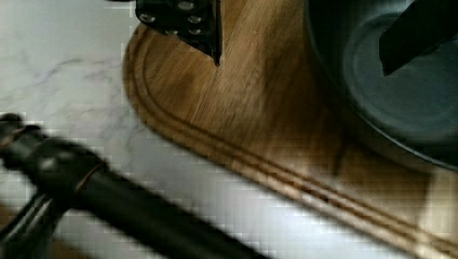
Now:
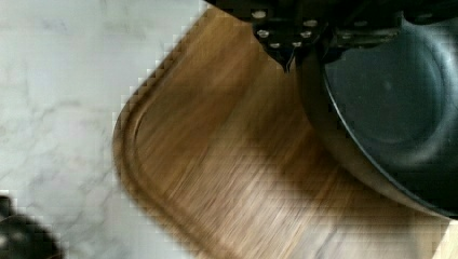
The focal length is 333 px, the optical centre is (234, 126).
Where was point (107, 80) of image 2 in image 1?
[102, 32]
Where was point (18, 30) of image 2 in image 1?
[3, 4]
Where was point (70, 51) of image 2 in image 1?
[59, 12]
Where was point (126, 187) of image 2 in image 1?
[147, 120]
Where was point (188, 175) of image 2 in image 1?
[203, 99]
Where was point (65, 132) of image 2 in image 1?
[73, 88]
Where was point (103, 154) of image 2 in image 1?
[115, 101]
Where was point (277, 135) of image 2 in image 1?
[279, 47]
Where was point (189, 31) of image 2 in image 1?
out of view
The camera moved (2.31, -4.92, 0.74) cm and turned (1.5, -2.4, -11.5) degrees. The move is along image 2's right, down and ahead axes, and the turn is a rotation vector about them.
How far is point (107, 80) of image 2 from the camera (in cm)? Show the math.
Match in image 1: (102, 32)
Lens distortion: small
Without the rotation = (102, 32) rotated by (-1.5, 2.4, 11.5) degrees = (139, 20)
Shift in y = 20 − 80 = -60 px
Pixels from centre = 20 − 126 = -106 px
Depth = (focal length × move down − pixels from centre × move ahead) ÷ shift = (333 × (-4.92) − (-106) × 0.74) ÷ (-60) = (-1638.36 − (-78.44)) ÷ (-60) = -1559.92 ÷ (-60) = 26.0 cm
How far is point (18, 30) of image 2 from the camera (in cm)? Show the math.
Match in image 1: (3, 4)
Lens distortion: small
Without the rotation = (3, 4) rotated by (-1.5, 2.4, 11.5) degrees = (52, -24)
Shift in y = -24 − 30 = -54 px
Pixels from centre = -24 − 126 = -150 px
Depth = (focal length × move down − pixels from centre × move ahead) ÷ shift = (333 × (-4.92) − (-150) × 0.74) ÷ (-54) = (-1638.36 − (-111)) ÷ (-54) = -1527.36 ÷ (-54) = 28.3 cm
